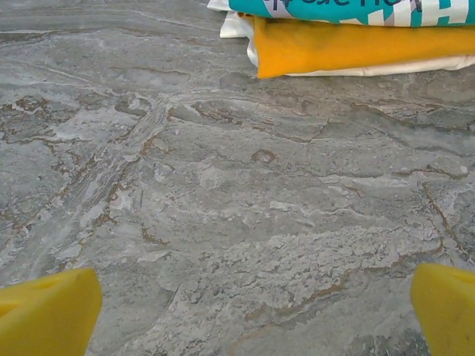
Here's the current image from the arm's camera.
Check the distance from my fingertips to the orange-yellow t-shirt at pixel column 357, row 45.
18.9 centimetres.
